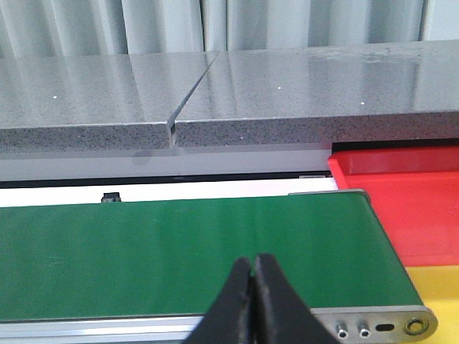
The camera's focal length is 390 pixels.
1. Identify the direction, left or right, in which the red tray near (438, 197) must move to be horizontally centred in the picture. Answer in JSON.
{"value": "left"}
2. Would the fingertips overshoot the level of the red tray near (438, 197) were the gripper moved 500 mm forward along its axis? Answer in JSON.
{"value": true}
